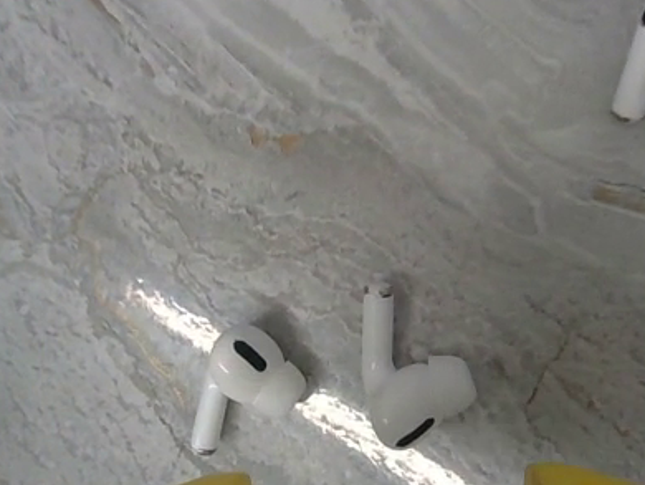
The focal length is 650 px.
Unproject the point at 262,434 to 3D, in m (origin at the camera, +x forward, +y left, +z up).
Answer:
(0.150, 0.014, -0.044)

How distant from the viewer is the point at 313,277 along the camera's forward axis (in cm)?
14.3

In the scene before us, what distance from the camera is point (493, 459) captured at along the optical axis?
0.434 ft

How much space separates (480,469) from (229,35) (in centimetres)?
10.9

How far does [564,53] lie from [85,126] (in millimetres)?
111

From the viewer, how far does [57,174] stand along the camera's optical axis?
0.16 metres

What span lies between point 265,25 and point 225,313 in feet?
0.21

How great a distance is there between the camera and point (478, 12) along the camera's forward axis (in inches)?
5.04

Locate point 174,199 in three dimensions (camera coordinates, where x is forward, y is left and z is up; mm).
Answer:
(153, 34, 10)

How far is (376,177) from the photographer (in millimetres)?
137

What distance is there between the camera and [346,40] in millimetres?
138

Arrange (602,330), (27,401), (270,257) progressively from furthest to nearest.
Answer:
(27,401) > (270,257) > (602,330)

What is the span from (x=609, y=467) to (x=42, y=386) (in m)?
0.14

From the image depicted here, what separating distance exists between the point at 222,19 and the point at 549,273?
3.55 inches

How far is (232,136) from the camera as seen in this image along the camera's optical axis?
0.484 ft

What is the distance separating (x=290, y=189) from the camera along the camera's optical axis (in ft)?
0.47

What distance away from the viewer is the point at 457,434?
13.4 cm

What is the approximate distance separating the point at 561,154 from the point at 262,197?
0.07 m

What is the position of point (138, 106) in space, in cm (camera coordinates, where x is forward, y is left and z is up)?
(15.5, 4.3, 3.2)

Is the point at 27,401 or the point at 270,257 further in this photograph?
the point at 27,401

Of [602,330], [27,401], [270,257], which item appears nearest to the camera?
[602,330]

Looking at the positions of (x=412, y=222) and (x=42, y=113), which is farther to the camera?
(x=42, y=113)
